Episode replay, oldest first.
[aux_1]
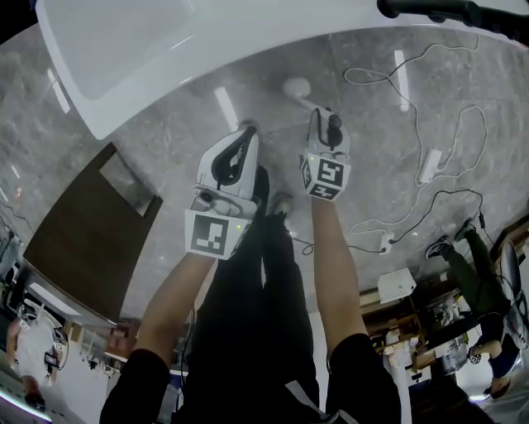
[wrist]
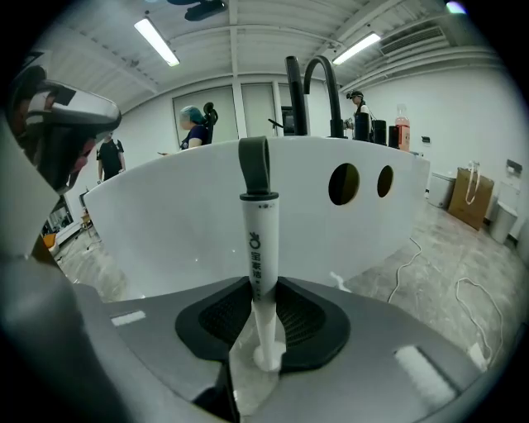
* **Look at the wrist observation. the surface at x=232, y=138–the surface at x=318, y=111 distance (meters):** 2.3
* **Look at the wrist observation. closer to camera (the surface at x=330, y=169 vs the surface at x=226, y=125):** surface at x=330, y=169
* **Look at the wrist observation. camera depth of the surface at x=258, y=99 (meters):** 2.4
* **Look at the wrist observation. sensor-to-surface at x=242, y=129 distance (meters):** 2.6
